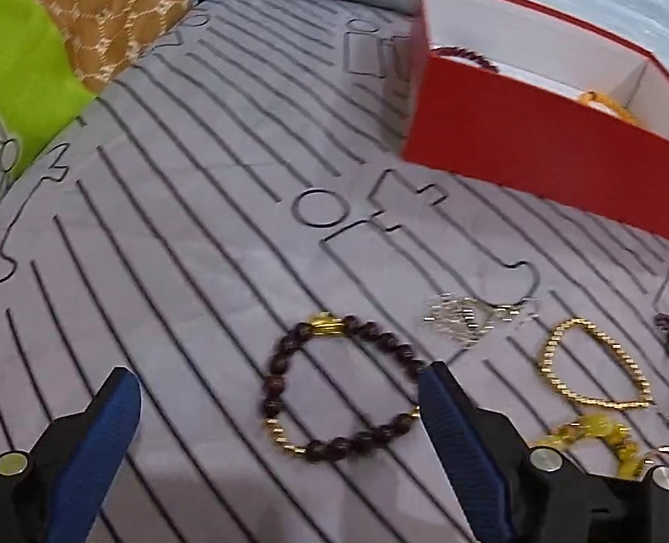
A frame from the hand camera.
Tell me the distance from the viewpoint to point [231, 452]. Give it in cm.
The camera is 14.4 cm from point [231, 452].

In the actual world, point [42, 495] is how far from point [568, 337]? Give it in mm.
Around 207 mm, point to point.

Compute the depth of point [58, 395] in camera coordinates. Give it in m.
Estimated at 0.141 m.

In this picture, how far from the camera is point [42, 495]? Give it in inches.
2.4 in.

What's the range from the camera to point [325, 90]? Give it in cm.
Its depth is about 28.0 cm.

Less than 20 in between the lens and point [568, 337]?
Yes

